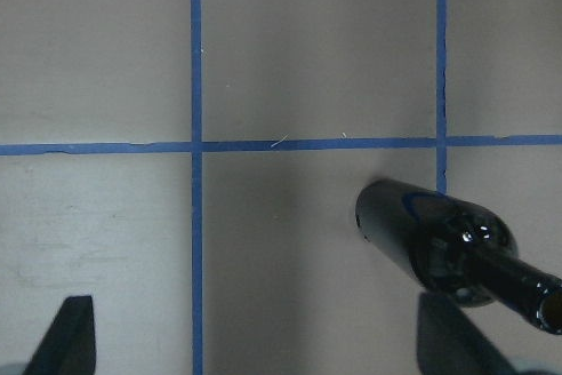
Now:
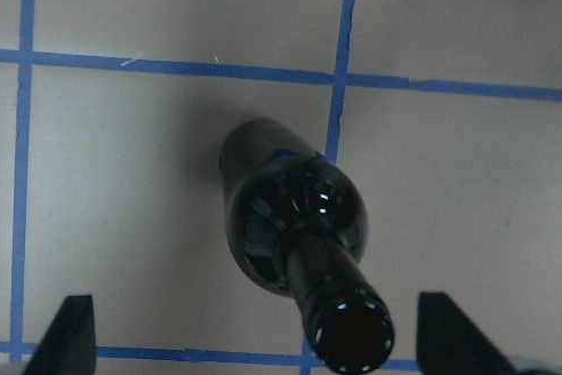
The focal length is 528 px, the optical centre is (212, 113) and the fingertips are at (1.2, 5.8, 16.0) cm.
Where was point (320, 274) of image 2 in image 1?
[517, 276]
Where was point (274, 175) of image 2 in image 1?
[440, 219]
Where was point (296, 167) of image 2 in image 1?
[452, 211]
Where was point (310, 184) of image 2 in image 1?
[469, 220]
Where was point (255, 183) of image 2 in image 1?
[428, 227]
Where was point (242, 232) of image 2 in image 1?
[425, 262]
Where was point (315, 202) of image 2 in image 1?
[479, 232]
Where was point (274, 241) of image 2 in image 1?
[457, 264]
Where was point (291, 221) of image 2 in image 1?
[467, 248]
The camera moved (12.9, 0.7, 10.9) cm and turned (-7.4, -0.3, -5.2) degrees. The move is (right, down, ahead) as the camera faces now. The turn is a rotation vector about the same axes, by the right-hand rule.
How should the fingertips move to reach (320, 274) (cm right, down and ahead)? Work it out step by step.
Same point in image 1: (517, 276)
Lens distortion: small
Corrected for the turn = (517, 276) rotated by (7.4, 0.3, 5.2) degrees = (498, 230)
Parallax in x = 498 - 320 = 178 px
Pixels from centre = 498 - 212 = 286 px
Depth = (focal length × move right - pixels from centre × move ahead) / parallax = (528 × 12.9 - 286 × 10.9) / 178 = (6811.2 - 3117.4) / 178 = 3693.8 / 178 = 20.8 cm
Right of the camera = (x - centre x) × depth / focal length = (320 - 212) × 20.8 / 528 = 4.3 cm
Down from the camera = (y - centre y) × depth / focal length = (274 - 113) × 20.8 / 528 = 6.3 cm
Offset = (right, down, depth) - fingertips = (4.3, 6.3, 20.8) - (1.2, 5.8, 16.0) = (3.1, 0.5, 4.8) cm
Between the fingers? no
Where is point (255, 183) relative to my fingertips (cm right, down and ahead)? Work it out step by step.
Same point in image 1: (428, 227)
Lens distortion: small
Corrected for the turn = (428, 227) rotated by (7.4, 0.3, 5.2) degrees = (419, 176)
Parallax in x = 419 - 255 = 164 px
Pixels from centre = 419 - 212 = 207 px
Depth = (focal length × move right - pixels from centre × move ahead) / parallax = (528 × 12.9 - 207 × 10.9) / 164 = (6811.2 - 2256.3) / 164 = 4554.9 / 164 = 27.8 cm
Right of the camera = (x - centre x) × depth / focal length = (255 - 212) × 27.8 / 528 = 2.3 cm
Down from the camera = (y - centre y) × depth / focal length = (183 - 113) × 27.8 / 528 = 3.7 cm
Offset = (right, down, depth) - fingertips = (2.3, 3.7, 27.8) - (1.2, 5.8, 16.0) = (1.1, -2.1, 11.8) cm
Between the fingers? no
